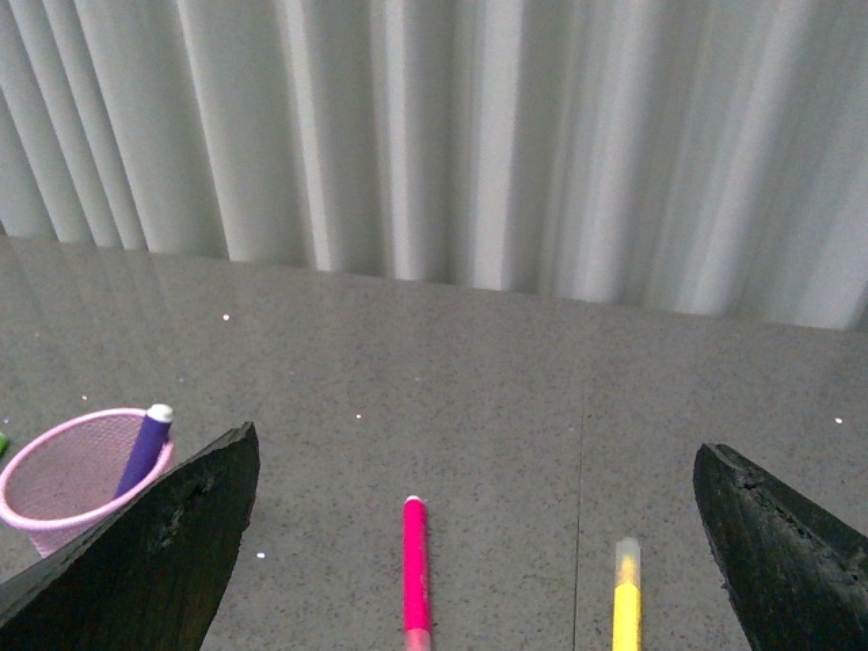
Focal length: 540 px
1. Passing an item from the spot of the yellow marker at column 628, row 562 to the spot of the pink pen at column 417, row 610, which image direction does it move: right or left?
left
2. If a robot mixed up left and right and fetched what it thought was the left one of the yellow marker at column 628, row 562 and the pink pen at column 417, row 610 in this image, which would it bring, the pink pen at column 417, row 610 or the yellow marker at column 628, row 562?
the yellow marker
